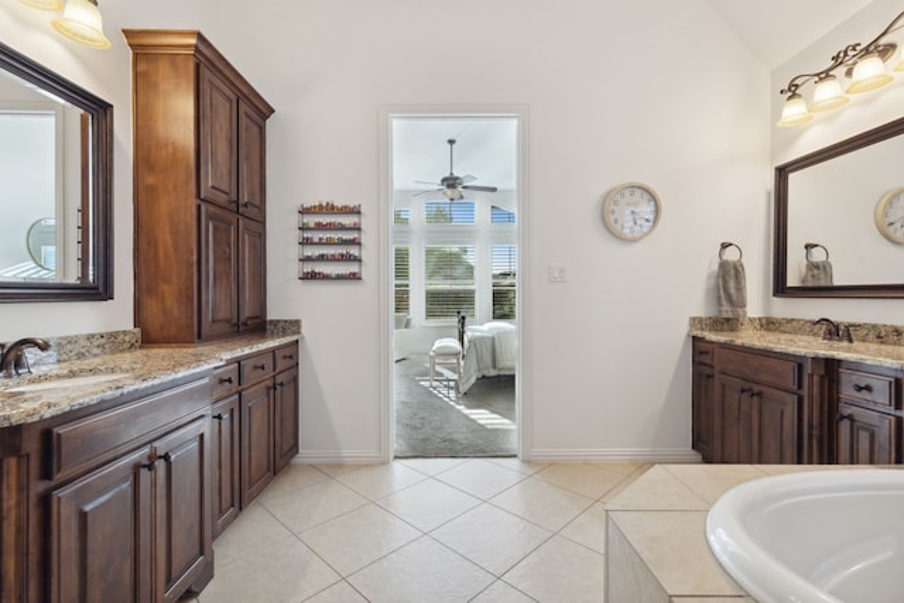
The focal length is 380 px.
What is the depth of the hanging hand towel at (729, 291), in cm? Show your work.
Edge pixels: (731, 258), (731, 317)
True span ≈ 37.4 cm
Span in the image = 317 - 258 = 59 px
Distance from the camera = focal length * true span / span in the image = 380 * 37.4 / 59 = 240.9 cm
